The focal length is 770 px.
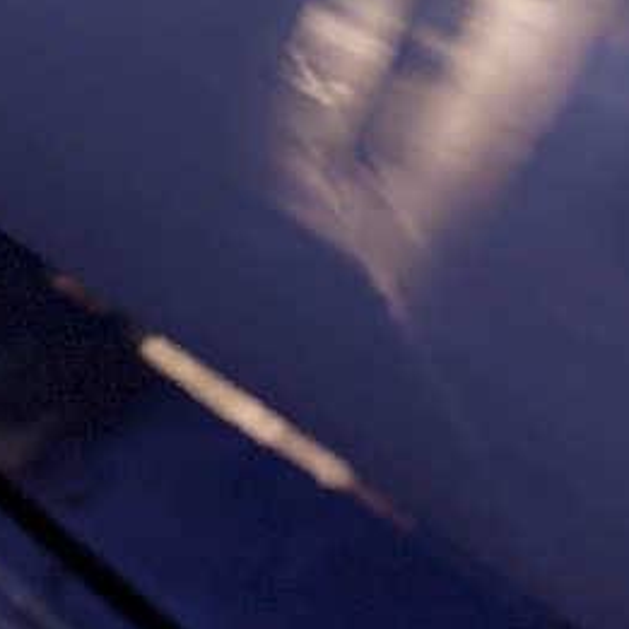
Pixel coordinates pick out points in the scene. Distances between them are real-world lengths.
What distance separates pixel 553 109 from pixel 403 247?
216 mm

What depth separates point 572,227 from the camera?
1.21 ft

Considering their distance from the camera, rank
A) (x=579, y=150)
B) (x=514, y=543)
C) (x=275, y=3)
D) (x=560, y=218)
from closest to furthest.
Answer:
1. (x=514, y=543)
2. (x=560, y=218)
3. (x=579, y=150)
4. (x=275, y=3)

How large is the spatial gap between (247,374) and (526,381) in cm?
10

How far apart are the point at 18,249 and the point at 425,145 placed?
0.76 ft

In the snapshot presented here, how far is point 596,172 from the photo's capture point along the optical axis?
1.38 ft

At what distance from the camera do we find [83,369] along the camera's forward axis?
210 mm

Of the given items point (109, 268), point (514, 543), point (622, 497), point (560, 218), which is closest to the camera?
point (514, 543)

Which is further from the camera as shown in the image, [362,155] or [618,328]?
[362,155]

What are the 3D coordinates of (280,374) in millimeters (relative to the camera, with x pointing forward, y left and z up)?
(257, 10, -19)

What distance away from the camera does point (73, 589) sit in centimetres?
27

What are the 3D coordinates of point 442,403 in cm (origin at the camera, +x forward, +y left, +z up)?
(26, -4, -3)

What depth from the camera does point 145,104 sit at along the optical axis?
1.23ft

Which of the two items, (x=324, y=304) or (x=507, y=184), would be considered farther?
(x=507, y=184)

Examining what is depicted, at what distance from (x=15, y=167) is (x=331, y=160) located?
141 millimetres

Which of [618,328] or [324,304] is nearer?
[324,304]

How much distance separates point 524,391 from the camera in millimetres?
273

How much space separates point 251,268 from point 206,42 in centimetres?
21

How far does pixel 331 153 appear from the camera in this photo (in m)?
0.38

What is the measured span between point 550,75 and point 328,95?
19 cm

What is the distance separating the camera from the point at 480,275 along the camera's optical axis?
0.32 metres

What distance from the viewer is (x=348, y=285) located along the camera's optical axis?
299 millimetres

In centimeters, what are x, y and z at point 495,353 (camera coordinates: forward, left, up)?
(29, -7, -1)
